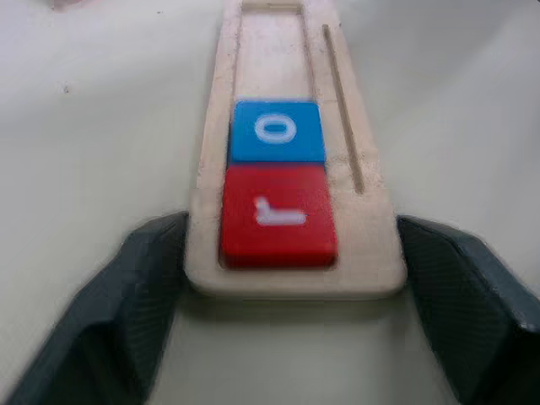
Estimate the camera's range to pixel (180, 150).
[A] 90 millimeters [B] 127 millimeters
B
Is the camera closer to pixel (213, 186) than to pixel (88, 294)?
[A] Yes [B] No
B
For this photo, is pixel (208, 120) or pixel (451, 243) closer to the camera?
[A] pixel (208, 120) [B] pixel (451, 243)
B
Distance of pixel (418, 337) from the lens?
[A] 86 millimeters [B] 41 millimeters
A
